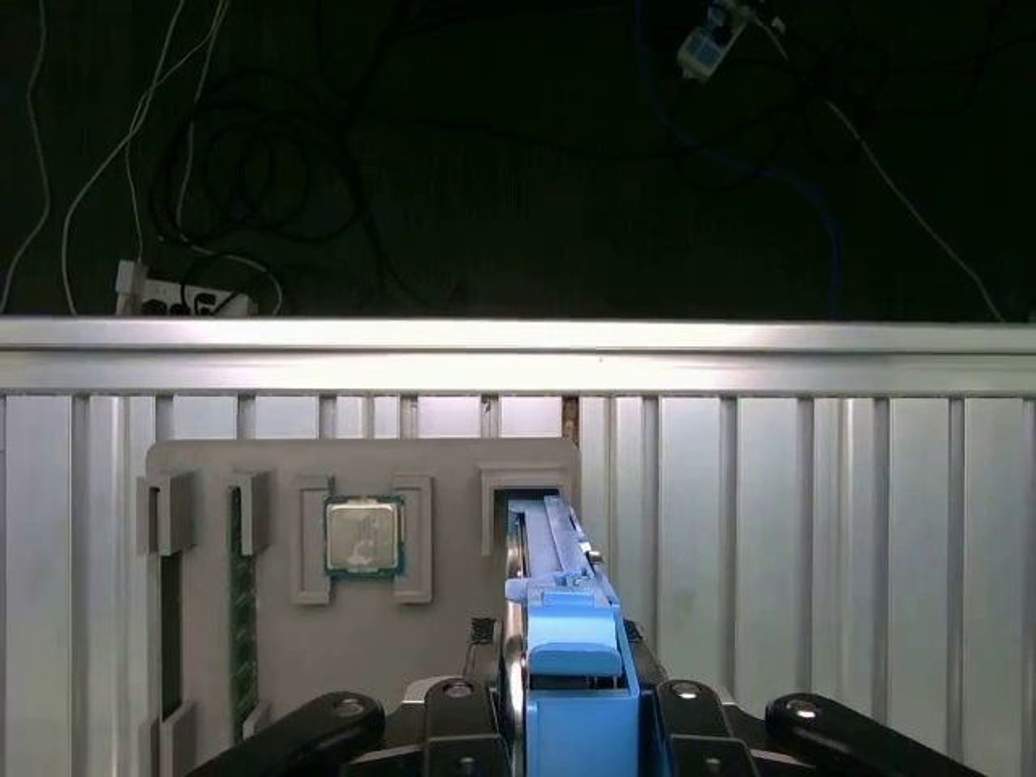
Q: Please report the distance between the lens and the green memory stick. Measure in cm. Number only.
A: 29.0
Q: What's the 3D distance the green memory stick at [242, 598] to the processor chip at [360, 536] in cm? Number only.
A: 6.0
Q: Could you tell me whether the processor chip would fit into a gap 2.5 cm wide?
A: No.
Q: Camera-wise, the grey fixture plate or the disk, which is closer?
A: disk
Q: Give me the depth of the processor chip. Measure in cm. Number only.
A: 29.4
